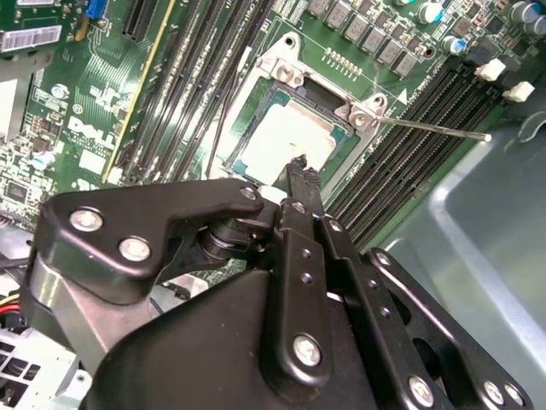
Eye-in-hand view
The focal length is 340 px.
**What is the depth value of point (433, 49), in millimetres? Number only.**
166

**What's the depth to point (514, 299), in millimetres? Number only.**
138

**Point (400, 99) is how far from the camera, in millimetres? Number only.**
179

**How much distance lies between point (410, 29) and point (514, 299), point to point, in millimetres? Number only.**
130

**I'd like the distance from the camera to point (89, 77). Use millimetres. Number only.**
175

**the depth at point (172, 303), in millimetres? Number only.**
277

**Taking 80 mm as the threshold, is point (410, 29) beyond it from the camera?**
Yes.

